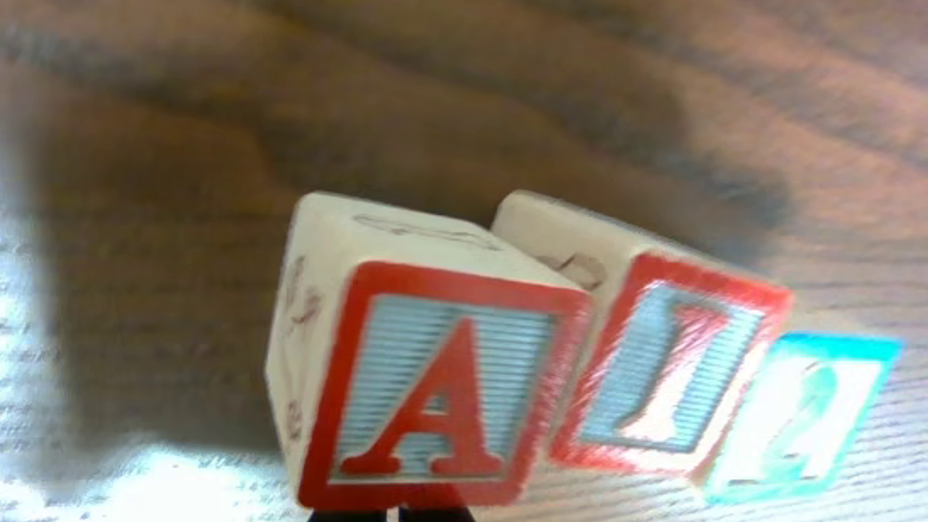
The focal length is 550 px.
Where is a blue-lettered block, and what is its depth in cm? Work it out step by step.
Pixel: (820, 378)
Edge pixels: (758, 499), (843, 335)
Span in pixels = √((843 − 758)² + (499 − 335)²) = 185 px
Actual span ≈ 2.9 cm
Depth = focal length × actual span ÷ span in pixels = 550 × 2.9 ÷ 185 = 8.6 cm
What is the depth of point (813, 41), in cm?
9.8
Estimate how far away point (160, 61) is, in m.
0.068
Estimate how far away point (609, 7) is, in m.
0.084
